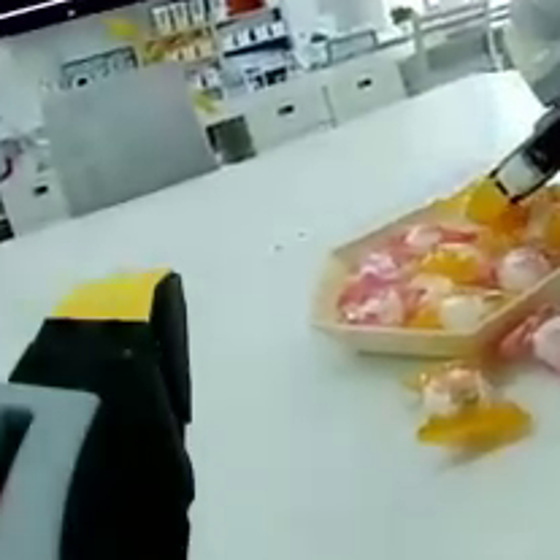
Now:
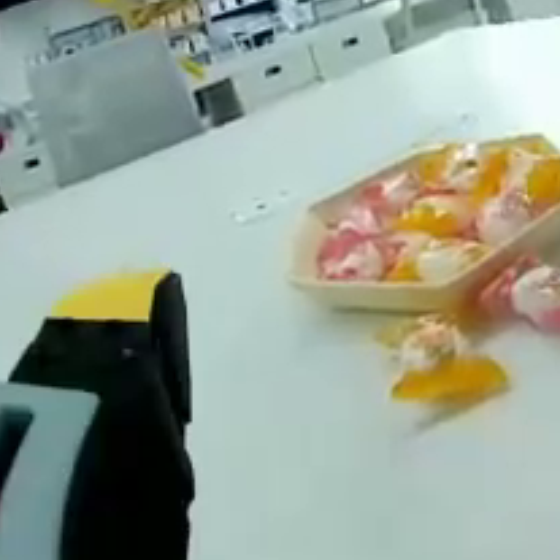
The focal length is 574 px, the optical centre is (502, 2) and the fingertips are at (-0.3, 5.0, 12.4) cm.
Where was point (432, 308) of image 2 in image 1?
[455, 355]
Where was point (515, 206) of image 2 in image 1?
[535, 256]
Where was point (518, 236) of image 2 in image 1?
[539, 286]
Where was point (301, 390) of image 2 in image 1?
[324, 431]
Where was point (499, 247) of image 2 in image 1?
[521, 296]
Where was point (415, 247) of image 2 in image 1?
[436, 294]
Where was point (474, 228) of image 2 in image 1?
[496, 276]
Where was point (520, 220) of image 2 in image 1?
[541, 270]
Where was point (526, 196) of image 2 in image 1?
[546, 245]
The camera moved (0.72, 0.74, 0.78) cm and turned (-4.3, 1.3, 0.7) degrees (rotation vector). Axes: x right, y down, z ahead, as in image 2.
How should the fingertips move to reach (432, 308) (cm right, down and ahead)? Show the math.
In image 1: (455, 355)
Lens distortion: too large to triangulate
Depth ≈ 27.3 cm
Right of the camera ≈ -3.7 cm
Down from the camera ≈ 16.3 cm
From the fingertips = (right, down, depth) − fingertips = (-3.7, 16.3, 27.3) − (-0.3, 5.0, 12.4) = (-3.4, 11.3, 14.9) cm
Would the fingertips close on that exact spot? no
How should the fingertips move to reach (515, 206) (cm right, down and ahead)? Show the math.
In image 1: (535, 256)
Lens distortion: too large to triangulate
Depth ≈ 33.6 cm
Right of the camera ≈ 0.8 cm
Down from the camera ≈ 12.5 cm
From the fingertips = (right, down, depth) − fingertips = (0.8, 12.5, 33.6) − (-0.3, 5.0, 12.4) = (1.1, 7.5, 21.2) cm
Would the fingertips close on that exact spot? no
